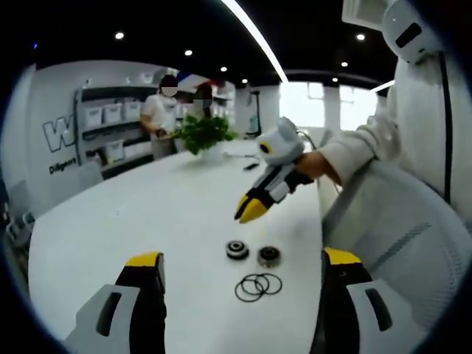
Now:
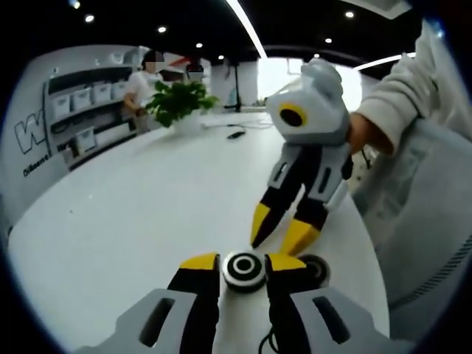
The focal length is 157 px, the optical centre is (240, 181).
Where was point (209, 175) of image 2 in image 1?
[226, 199]
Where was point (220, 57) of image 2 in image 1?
[244, 80]
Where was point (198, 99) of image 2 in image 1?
[221, 133]
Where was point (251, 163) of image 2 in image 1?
hidden
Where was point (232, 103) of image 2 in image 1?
[254, 130]
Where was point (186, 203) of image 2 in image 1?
[209, 215]
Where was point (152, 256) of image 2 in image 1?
[187, 241]
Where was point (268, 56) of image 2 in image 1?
[289, 80]
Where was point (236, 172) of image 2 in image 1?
hidden
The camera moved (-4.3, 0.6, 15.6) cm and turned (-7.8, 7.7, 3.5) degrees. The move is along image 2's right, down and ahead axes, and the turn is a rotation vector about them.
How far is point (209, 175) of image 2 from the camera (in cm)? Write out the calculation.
Match in image 1: (226, 199)
Lens distortion: small
With the camera's turn undone = (226, 199) rotated by (7.8, -7.7, -3.5) degrees = (205, 179)
Shift in x = 205 - 209 = -4 px, too small to triangulate
Estimated depth ≈ 33.0 cm
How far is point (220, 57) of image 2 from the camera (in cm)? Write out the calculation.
Match in image 1: (244, 80)
Lens distortion: too large to triangulate
Estimated depth ≈ 387.9 cm
